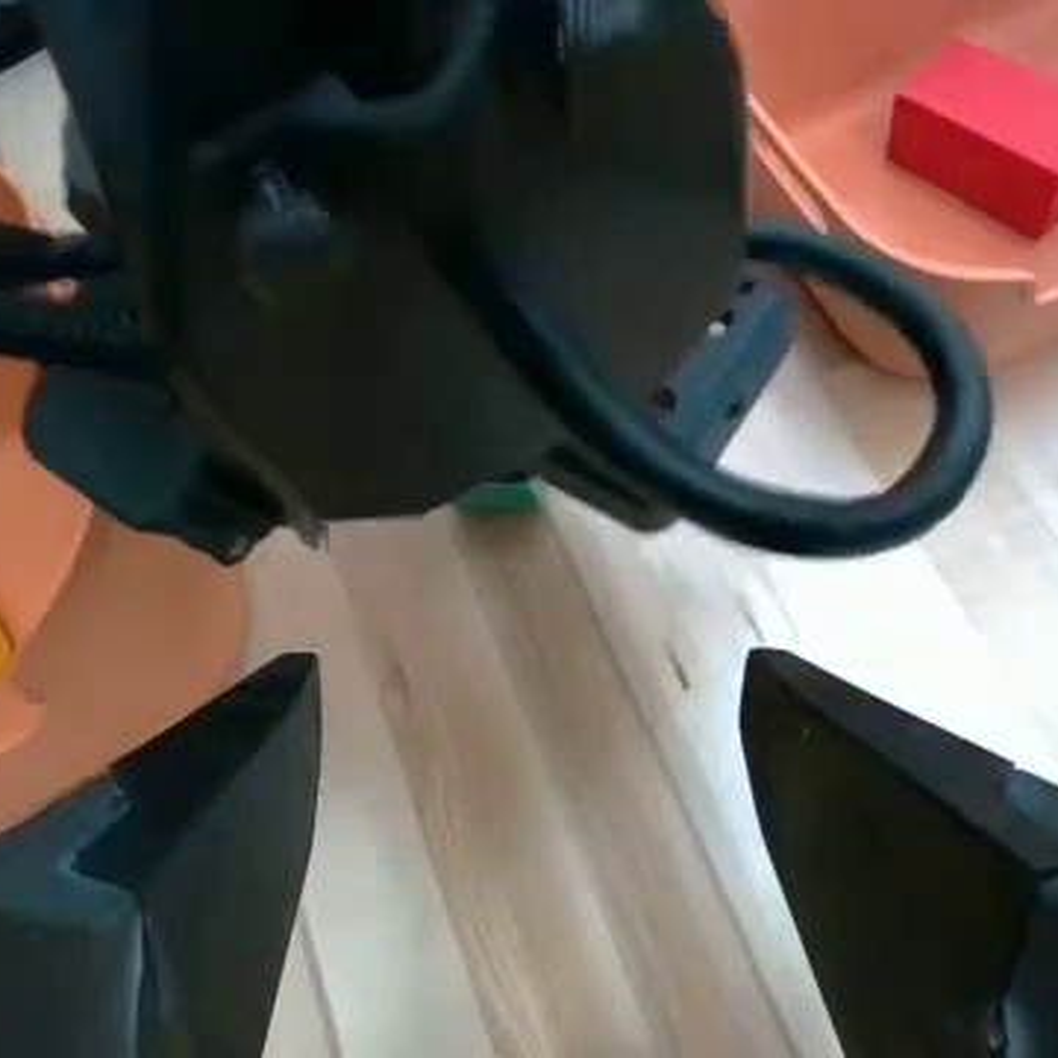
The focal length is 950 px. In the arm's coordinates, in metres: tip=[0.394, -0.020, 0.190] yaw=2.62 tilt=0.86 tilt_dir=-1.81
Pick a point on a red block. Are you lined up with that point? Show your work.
Red block: pixel (1003, 133)
Where the gripper would land, going straight down: (676, 879)
Error right in the image ≈ 0.127 m
Error up in the image ≈ 0.211 m
Image right, in the arm's axes = (cos(yaw), sin(yaw)) = (cos(2.62), sin(2.62)) = (-0.867, 0.498)
Image up, in the arm's axes = (-sin(yaw), cos(yaw)) = (-0.498, -0.867)
Move = error right × image right + error up × image up = 0.127 × (-0.867, 0.498) + 0.211 × (-0.498, -0.867) = (-0.215, -0.120) m
New position = tip + move = (0.394, -0.020) + (-0.215, -0.120) = (0.179, -0.140) m
Length of the move = √((-0.215)² + (-0.120)²) = 0.246 m
Lined up (within 0.02 m)? 0.246 ≥ 0.02, so no
